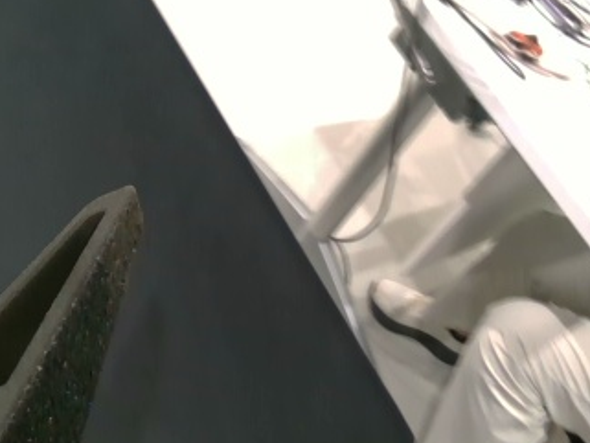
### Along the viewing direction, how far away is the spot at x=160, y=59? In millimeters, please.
485 mm

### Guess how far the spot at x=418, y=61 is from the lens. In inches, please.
30.1 in

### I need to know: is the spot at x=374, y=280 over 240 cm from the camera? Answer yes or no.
no

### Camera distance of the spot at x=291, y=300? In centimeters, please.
41.1 cm

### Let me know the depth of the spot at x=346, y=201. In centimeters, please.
105.1 cm

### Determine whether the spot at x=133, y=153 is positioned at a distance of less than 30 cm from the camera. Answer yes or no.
no

